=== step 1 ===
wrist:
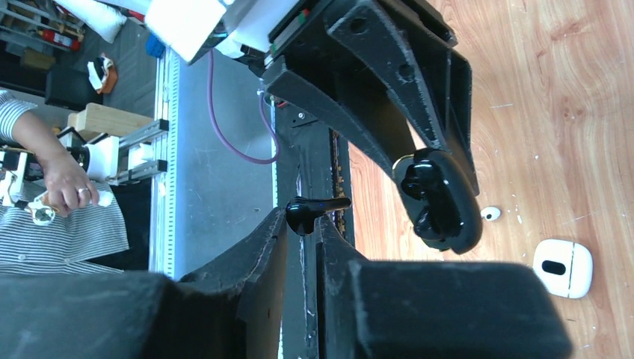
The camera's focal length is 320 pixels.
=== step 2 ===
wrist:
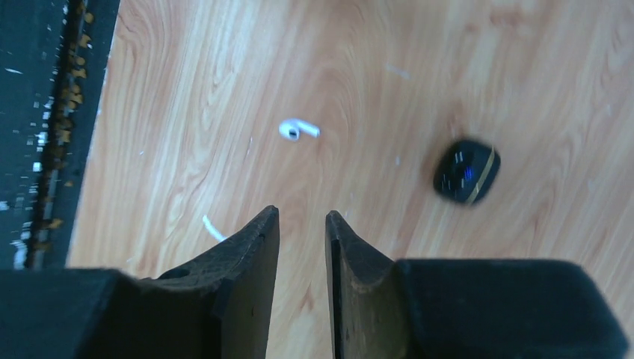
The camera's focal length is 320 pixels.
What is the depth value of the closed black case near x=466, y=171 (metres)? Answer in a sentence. I'd estimate 0.247 m.
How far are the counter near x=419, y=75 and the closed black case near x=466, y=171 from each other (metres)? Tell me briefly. Roughly 0.084 m in a straight line.
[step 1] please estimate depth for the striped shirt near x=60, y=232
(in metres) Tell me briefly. About 0.815 m from the camera.
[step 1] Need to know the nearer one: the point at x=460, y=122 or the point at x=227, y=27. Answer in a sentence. The point at x=227, y=27 is nearer.
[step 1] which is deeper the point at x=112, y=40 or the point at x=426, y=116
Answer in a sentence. The point at x=112, y=40 is the more distant one.
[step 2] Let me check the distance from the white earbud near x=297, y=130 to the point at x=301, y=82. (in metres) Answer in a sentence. My estimate is 0.037 m.
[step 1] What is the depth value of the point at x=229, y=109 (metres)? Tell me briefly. 0.697 m.
